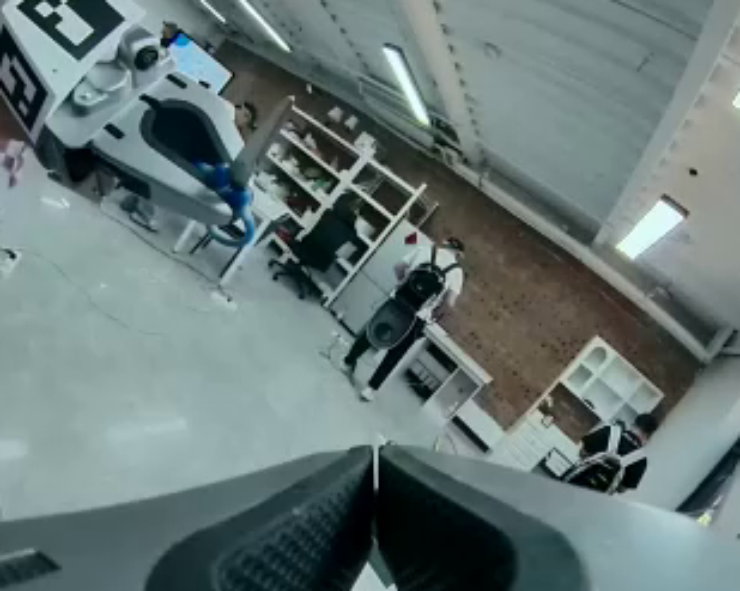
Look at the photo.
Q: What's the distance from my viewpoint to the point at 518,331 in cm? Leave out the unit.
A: 454
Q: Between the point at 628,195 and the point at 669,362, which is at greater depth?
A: point at 669,362
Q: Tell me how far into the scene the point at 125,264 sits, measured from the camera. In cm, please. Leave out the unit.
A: 244
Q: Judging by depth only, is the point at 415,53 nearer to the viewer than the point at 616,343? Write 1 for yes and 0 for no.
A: 1
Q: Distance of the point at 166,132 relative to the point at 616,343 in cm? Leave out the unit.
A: 507
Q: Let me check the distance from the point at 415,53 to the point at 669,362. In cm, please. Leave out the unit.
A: 476
